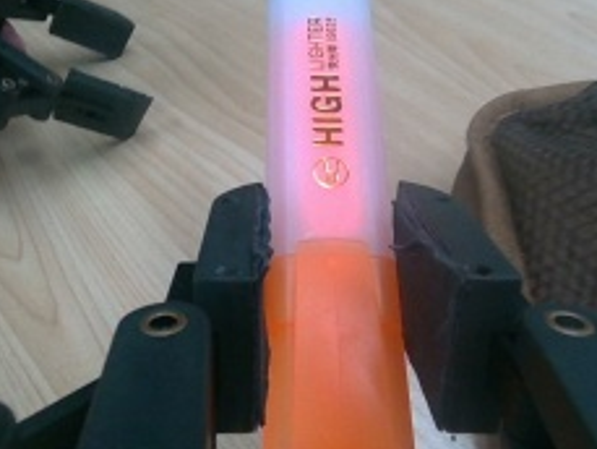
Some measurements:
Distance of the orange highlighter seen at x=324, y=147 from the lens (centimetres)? The depth is 9.8 centimeters.
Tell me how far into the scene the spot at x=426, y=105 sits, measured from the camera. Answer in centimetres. Somewhere near 26.3 centimeters.
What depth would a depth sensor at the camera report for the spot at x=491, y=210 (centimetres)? It's about 16.9 centimeters away.
